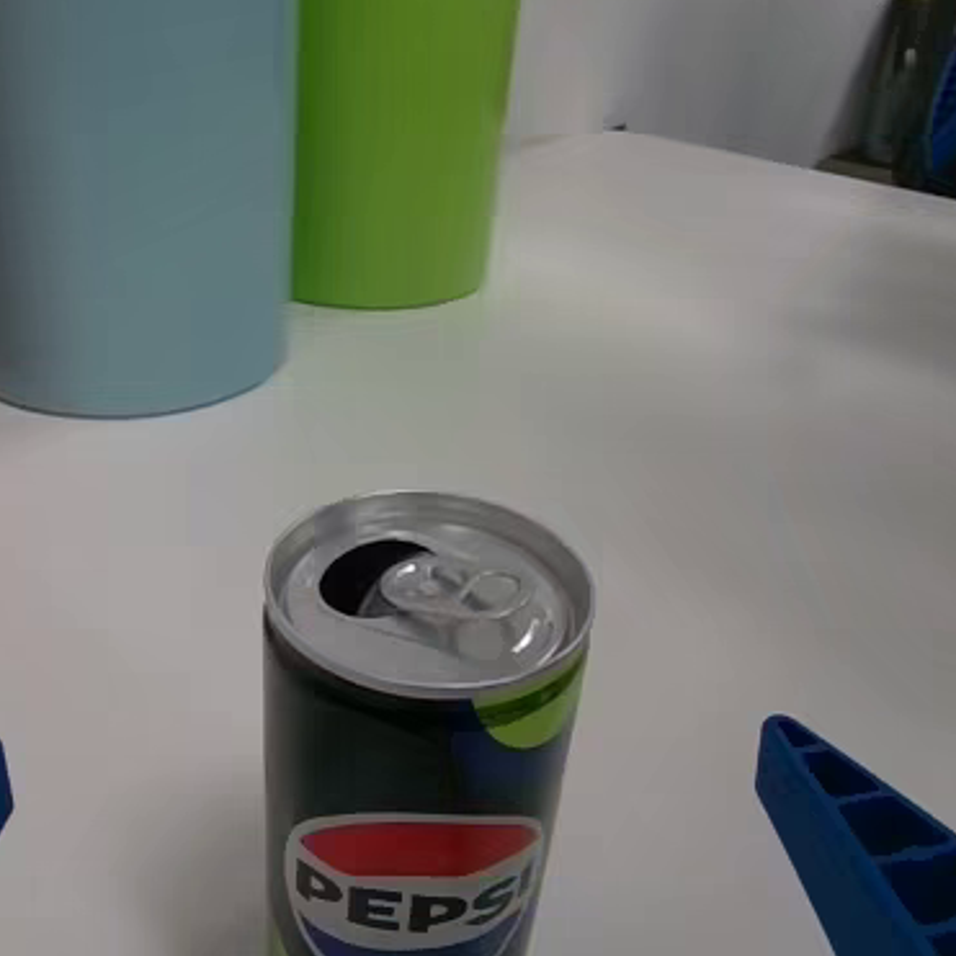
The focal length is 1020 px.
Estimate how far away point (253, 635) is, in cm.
30.4
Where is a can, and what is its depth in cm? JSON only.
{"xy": [421, 702], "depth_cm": 14.2}
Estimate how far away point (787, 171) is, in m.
0.885
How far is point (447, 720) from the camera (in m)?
0.143
